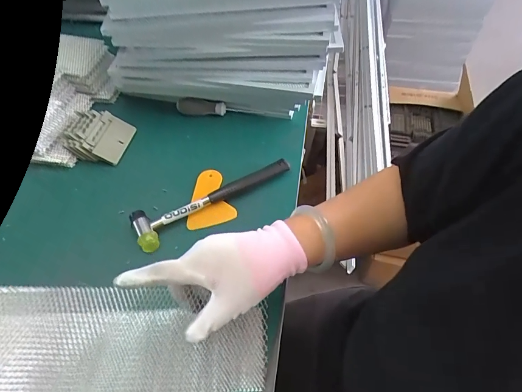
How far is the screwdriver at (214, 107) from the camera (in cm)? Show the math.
Opposite edges: (176, 107), (263, 113)
Physical span across the view ≈ 15.7 cm
Span in pixels = sqrt((263 - 176)^2 + (113 - 107)^2) = 87 px
Focal length ≈ 350 px
Distance from the camera = focal length * physical span / span in pixels = 350 * 15.7 / 87 = 63.2 cm
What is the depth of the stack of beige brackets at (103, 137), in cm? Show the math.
Opposite edges: (70, 121), (124, 153)
Physical span across the view ≈ 10.6 cm
Span in pixels = sqrt((124 - 70)^2 + (153 - 121)^2) = 63 px
Distance from the camera = focal length * physical span / span in pixels = 350 * 10.6 / 63 = 58.9 cm
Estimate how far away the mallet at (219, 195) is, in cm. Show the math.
Opposite edges: (132, 223), (290, 168)
Physical span across the view ≈ 24.8 cm
Span in pixels = sqrt((290 - 132)^2 + (223 - 168)^2) = 167 px
Distance from the camera = focal length * physical span / span in pixels = 350 * 24.8 / 167 = 52.0 cm
